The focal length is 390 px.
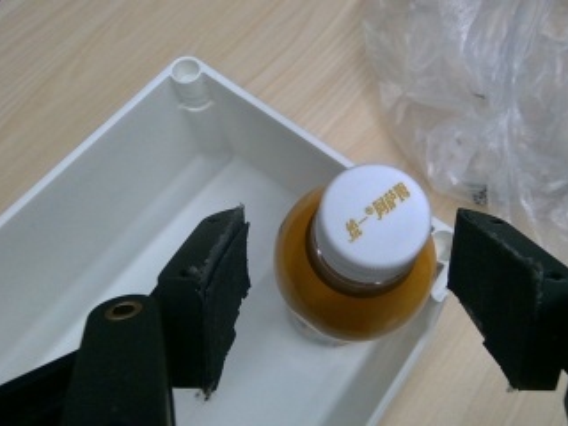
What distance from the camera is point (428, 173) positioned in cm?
26.4

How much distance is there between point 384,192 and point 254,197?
0.188 metres

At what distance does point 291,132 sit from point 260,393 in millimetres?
159

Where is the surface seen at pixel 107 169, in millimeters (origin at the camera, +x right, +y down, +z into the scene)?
(-101, -25, 231)

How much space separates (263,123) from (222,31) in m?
0.160

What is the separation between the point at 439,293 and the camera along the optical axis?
175mm

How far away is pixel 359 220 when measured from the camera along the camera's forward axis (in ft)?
0.319

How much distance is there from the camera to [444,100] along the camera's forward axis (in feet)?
0.859

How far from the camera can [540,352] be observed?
68 millimetres

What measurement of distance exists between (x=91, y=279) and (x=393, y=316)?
21.5cm

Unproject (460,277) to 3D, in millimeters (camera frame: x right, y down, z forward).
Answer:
(44, 16, 93)

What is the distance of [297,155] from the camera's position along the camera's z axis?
0.745 ft

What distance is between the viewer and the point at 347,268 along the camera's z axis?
10.1 cm

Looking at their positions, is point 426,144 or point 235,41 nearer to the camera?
point 426,144

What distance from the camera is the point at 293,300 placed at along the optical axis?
13.4 cm

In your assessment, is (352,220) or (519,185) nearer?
(352,220)

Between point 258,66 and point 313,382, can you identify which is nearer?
point 313,382

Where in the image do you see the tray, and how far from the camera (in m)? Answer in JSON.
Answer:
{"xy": [73, 258], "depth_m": 0.251}
